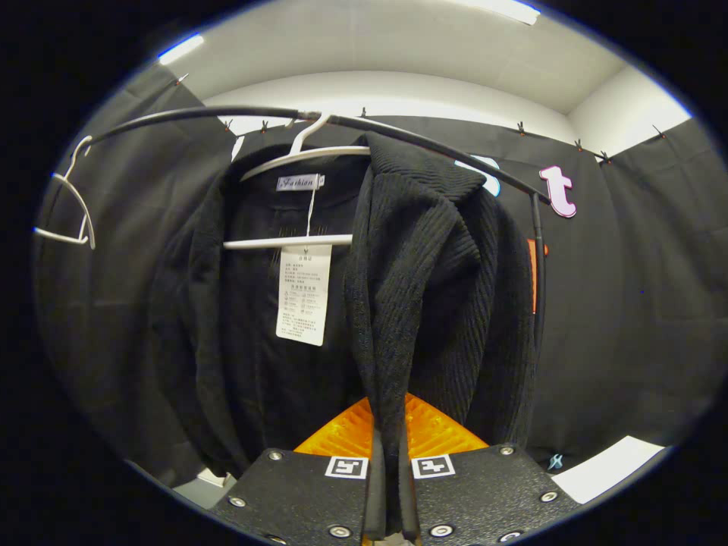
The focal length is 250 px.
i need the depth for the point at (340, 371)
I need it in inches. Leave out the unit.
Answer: 7.5
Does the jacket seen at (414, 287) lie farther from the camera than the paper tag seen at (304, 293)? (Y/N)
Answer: N.
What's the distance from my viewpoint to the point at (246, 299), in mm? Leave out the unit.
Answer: 222
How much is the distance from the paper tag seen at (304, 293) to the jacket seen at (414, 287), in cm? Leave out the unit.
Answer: 12.0
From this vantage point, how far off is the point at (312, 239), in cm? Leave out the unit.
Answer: 19.6
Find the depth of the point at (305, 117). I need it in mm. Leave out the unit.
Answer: 230
